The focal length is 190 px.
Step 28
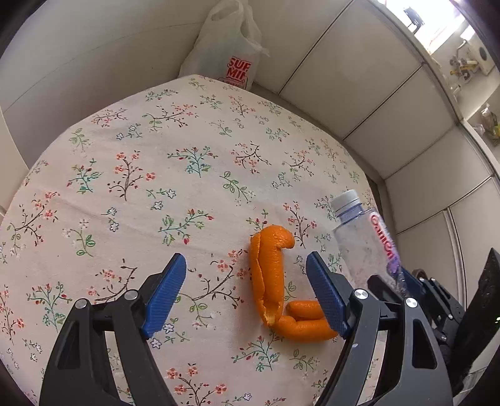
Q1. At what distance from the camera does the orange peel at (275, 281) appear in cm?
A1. approximately 15.6 centimeters

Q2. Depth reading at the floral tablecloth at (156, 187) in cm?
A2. approximately 17.5 centimeters

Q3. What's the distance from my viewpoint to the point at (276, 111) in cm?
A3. approximately 34.1 centimeters

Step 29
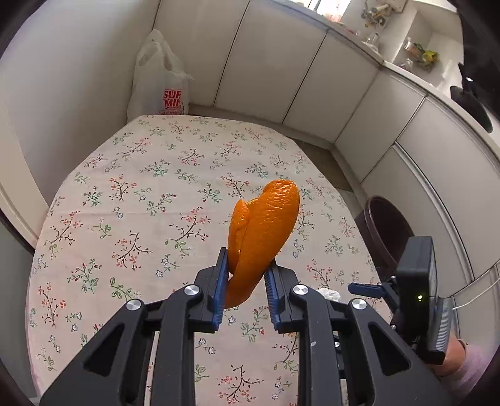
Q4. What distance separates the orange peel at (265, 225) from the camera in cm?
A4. approximately 9.2 centimeters

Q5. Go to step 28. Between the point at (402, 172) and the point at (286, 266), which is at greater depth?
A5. the point at (402, 172)

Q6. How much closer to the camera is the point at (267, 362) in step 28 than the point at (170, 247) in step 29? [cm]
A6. 9.7 centimeters

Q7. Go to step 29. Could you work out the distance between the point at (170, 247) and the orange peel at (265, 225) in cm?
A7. approximately 18.8 centimeters

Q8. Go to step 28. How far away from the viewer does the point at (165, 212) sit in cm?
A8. approximately 16.8 centimeters

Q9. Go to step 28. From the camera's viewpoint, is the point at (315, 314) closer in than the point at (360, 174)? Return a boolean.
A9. true

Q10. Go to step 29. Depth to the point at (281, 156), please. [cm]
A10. approximately 46.6 centimeters

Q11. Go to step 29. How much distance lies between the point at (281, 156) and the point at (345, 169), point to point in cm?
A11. approximately 80.6 centimeters

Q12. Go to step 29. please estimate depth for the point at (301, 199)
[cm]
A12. approximately 38.2 centimeters

